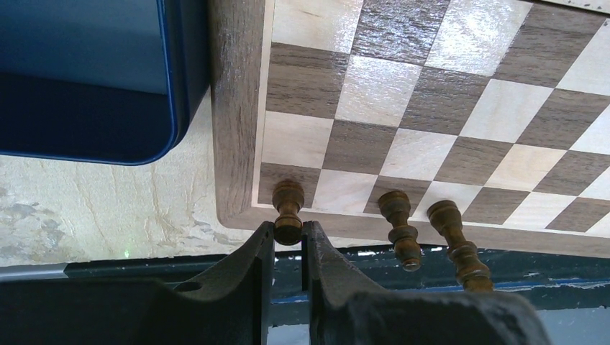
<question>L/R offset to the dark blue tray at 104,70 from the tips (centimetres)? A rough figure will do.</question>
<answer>left: 9 centimetres</answer>
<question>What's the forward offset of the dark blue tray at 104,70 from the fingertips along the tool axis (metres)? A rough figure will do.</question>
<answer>approx. 0.05 metres</answer>
